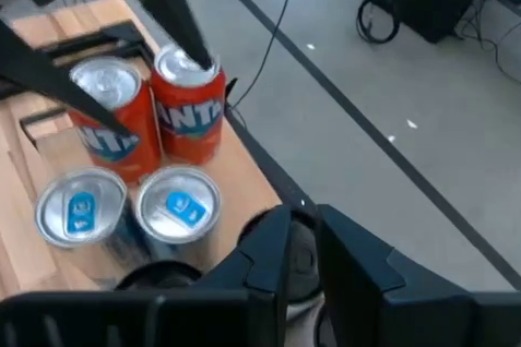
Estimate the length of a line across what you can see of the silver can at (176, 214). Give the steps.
True span ≈ 4.8 cm
Edges: (135, 208), (216, 221)
Apparent span = sqrt((216 - 135)^2 + (221 - 208)^2) = 82 px
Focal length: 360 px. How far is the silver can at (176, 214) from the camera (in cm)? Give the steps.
Depth = focal length * true span / apparent span = 360 * 4.8 / 82 = 21.1 cm
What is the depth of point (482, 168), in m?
1.776
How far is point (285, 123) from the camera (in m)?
1.731
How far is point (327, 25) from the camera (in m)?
2.208
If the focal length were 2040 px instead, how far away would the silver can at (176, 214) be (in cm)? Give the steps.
Depth = focal length * true span / apparent span = 2040 * 4.8 / 82 = 119.4 cm
